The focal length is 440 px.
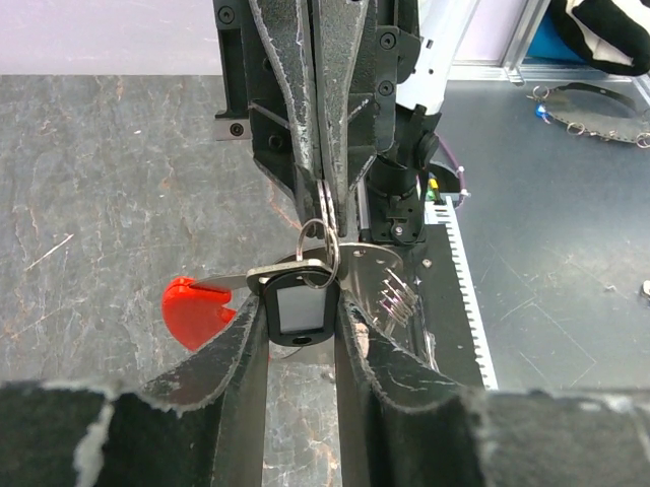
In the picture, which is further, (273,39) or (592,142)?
(592,142)

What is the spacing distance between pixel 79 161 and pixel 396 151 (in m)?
0.46

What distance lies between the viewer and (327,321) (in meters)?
0.13

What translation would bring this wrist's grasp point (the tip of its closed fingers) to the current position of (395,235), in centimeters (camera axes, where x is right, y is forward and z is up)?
(9.6, 40.7, 2.9)

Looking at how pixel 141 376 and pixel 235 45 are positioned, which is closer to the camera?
pixel 235 45

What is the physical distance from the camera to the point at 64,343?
1.527 feet

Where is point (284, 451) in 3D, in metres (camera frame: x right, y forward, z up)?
(-0.039, 0.418, -0.200)

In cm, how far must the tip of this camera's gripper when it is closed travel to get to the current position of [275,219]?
43.7

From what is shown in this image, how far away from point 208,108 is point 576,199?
56.8cm

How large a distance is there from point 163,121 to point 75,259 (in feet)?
0.87

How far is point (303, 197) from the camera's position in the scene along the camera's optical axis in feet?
0.40

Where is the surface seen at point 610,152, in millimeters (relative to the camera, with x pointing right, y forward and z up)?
(435, 682, 139)

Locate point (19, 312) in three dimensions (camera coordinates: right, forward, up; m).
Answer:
(-0.349, 0.483, -0.079)

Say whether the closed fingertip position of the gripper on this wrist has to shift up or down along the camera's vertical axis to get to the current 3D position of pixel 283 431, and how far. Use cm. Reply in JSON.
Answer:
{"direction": "down", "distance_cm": 16.6}

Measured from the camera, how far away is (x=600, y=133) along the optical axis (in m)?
0.69

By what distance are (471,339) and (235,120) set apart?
399mm

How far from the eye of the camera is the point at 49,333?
18.56 inches

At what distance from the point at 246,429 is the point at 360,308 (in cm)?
5.5

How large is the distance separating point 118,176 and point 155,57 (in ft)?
0.93

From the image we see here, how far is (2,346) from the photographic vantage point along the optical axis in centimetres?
45.9

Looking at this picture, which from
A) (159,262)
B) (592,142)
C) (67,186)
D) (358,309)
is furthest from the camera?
(592,142)

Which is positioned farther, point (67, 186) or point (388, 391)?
point (67, 186)

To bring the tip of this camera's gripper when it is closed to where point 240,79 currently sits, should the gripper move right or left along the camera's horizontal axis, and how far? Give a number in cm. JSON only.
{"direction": "left", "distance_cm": 2.8}

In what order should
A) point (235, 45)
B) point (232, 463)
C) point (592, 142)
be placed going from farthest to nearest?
point (592, 142)
point (235, 45)
point (232, 463)

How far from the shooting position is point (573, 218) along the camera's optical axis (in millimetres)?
601

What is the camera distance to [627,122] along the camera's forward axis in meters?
0.71

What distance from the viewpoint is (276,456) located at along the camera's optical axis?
1.363 feet
